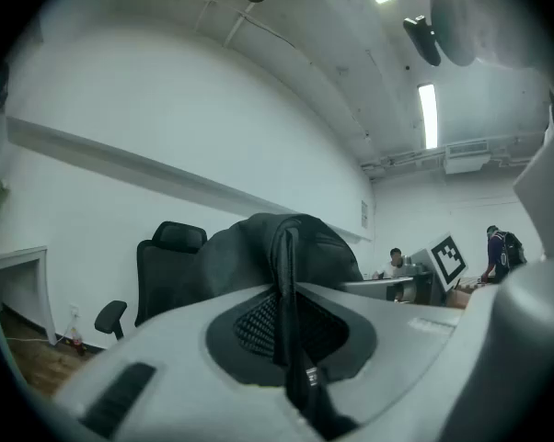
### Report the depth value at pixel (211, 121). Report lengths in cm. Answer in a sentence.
Relative to the camera, pixel (211, 121) sits at a depth of 86.1 centimetres.

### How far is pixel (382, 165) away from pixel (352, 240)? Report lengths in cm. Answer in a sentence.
The distance of pixel (382, 165) from pixel (352, 240) is about 177.1 centimetres.

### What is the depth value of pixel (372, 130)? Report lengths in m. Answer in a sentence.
From the lens, pixel (372, 130) is about 1.776 metres away.

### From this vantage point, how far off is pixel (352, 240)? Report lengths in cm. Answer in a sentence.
In camera coordinates, pixel (352, 240) has a depth of 241.7 centimetres.

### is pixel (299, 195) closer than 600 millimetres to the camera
nope

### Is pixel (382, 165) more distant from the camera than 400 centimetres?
nope

